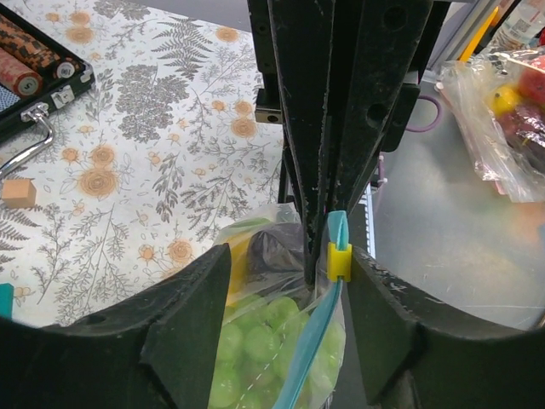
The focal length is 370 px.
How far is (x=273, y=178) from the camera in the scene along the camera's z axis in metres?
0.535

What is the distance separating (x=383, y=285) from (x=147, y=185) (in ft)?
1.442

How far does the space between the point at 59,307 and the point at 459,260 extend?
0.523m

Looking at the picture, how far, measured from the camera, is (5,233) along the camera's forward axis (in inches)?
16.78

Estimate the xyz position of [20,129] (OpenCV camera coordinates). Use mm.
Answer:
(-320, -94, 479)

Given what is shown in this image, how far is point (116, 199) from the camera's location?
0.472 meters

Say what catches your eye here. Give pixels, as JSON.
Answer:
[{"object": "blue zipper strip", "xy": [310, 358]}]

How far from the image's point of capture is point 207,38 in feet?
2.141

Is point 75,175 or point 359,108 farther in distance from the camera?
point 75,175

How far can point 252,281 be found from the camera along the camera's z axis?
0.200m

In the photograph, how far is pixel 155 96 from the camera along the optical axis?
1.854 ft

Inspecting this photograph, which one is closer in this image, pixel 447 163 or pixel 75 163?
pixel 75 163

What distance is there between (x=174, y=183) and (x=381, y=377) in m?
0.443

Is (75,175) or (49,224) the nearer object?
(49,224)

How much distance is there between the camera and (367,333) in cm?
11.0

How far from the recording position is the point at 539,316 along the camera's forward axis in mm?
508

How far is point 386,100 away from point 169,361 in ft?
0.351

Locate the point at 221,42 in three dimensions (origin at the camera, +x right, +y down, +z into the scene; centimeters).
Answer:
(-8.9, -28.7, 65.5)
